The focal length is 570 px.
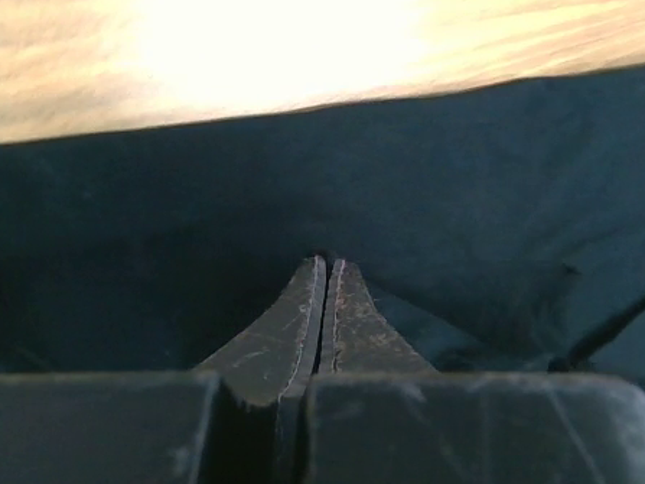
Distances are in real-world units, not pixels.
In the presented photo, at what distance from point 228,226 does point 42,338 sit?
6.6 cm

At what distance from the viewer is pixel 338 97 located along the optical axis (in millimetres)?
206

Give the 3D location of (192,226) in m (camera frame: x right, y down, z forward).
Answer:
(-0.043, -0.005, 0.189)

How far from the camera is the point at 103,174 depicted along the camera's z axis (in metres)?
0.169

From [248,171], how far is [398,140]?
6.3 cm

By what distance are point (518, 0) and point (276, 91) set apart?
12.5 cm

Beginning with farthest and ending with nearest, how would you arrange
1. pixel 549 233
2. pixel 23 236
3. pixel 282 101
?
pixel 549 233, pixel 282 101, pixel 23 236

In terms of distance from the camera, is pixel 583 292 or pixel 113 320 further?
pixel 583 292

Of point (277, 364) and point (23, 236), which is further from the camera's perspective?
point (23, 236)

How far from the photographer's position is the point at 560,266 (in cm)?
29.4

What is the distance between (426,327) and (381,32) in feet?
0.410

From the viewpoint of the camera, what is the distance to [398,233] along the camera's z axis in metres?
0.230

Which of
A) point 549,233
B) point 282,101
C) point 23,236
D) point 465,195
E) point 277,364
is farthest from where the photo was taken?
point 549,233

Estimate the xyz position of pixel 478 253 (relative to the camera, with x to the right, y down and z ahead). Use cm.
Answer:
(7.2, 0.5, 25.6)

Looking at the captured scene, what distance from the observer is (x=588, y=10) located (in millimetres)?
265

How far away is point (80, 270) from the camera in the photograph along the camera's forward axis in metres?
0.176

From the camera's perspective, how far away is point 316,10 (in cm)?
19.3

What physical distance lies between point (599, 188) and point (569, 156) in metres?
0.035

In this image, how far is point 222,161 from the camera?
0.187m

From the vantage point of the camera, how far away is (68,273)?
175 mm

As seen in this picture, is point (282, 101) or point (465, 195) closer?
point (282, 101)

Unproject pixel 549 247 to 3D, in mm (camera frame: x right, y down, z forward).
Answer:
(116, 3, 282)
